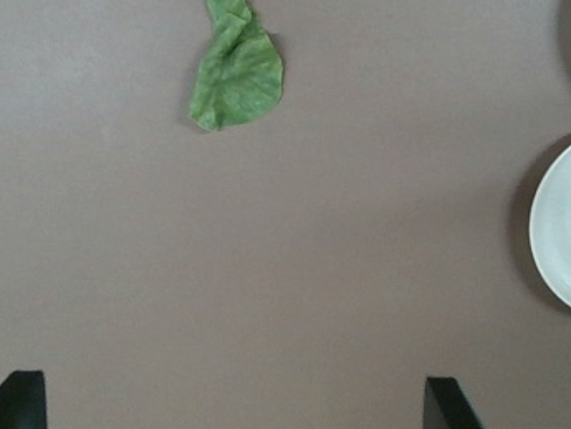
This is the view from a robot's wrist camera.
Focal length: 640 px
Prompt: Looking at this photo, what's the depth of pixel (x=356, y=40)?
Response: 598 millimetres.

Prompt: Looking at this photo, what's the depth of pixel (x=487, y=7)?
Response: 592 millimetres.

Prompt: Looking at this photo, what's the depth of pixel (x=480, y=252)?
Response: 645 millimetres.

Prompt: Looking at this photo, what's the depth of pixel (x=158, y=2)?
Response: 589 millimetres.

